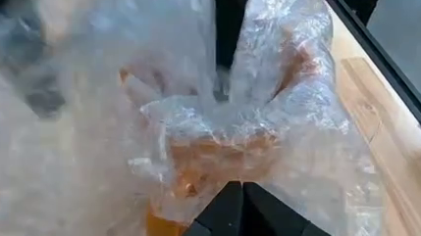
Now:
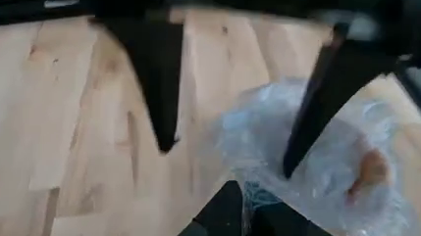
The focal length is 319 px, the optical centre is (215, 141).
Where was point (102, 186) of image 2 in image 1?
[0, 130]
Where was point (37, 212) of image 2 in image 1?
out of view
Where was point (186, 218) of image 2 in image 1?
[103, 160]
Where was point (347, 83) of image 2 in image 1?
out of view
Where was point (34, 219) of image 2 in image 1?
out of view
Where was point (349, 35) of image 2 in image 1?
out of view
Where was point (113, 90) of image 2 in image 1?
hidden
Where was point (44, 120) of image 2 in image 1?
out of view
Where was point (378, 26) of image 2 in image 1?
out of view
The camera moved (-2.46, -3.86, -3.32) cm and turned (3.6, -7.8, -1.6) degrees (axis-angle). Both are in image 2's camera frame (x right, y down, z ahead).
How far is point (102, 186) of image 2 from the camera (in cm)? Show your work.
In image 1: (0, 130)
Lens distortion: small
With the camera's turn undone = (0, 130) rotated by (-3.6, 7.8, 1.6) degrees = (58, 145)
Parallax in x = 58 − 102 = -44 px
Pixels from centre = 58 − 215 = -157 px
Depth = (focal length × move right − pixels from centre × move ahead) / parallax = (319 × (-2.46) − (-157) × (-3.32)) / (-44) = (-784.74 − 521.24) / (-44) = -1305.98 / (-44) = 29.7 cm
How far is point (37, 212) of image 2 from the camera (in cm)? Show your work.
In image 1: out of view, so can't triangulate
Estimated depth ≈ 27.8 cm
